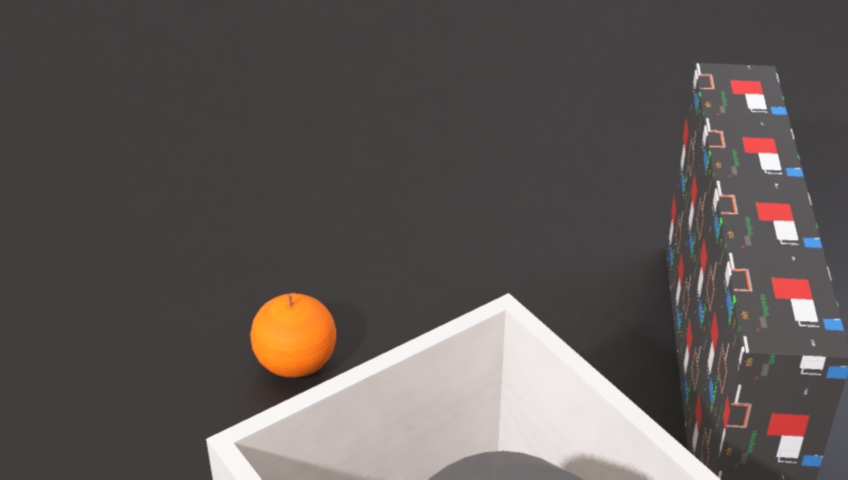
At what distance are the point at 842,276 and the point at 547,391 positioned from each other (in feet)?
1.306

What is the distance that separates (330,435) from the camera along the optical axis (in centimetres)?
69.7

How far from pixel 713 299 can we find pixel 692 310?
85 mm

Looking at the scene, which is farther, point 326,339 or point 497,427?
point 326,339

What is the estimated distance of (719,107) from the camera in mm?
884

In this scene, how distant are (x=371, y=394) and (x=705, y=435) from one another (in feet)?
0.774

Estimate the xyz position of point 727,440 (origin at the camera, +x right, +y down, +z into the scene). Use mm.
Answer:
(179, 118, 738)

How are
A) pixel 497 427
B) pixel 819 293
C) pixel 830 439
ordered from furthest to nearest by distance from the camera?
pixel 830 439 > pixel 497 427 > pixel 819 293

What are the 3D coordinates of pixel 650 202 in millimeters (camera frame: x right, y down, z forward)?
(198, -33, 1093)

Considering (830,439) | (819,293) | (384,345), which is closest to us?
(819,293)

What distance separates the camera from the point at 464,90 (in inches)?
48.62

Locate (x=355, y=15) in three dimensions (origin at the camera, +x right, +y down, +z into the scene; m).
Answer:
(-0.074, -0.242, 1.353)

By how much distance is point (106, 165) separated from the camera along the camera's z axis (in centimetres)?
113.7

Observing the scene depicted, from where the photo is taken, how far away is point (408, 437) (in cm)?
74.3

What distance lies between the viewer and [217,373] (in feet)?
3.053

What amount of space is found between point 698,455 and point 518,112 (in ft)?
1.546

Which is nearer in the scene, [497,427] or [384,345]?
[497,427]

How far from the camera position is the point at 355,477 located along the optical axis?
732mm

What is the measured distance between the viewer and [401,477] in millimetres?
761

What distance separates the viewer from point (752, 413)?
722mm

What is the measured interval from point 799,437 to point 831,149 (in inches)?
19.44

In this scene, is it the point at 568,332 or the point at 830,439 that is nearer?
the point at 830,439

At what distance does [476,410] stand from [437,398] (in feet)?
0.134
